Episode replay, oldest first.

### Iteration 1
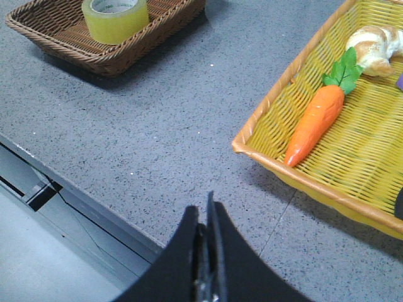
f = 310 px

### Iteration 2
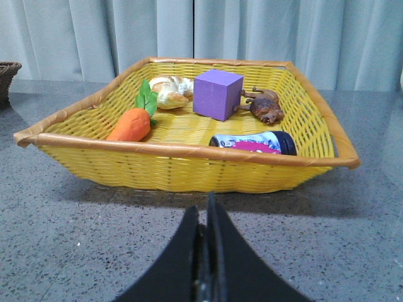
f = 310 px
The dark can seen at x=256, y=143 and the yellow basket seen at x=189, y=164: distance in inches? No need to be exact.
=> 3 inches
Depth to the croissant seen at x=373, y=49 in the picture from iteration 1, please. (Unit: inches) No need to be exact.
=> 17 inches
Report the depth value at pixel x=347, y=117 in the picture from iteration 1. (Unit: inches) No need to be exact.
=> 16 inches
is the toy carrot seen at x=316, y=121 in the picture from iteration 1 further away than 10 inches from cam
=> yes
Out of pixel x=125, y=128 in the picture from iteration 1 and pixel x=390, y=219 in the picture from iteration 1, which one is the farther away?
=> pixel x=125, y=128 in the picture from iteration 1
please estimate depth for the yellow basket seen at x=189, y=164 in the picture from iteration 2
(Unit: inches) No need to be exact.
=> 10 inches
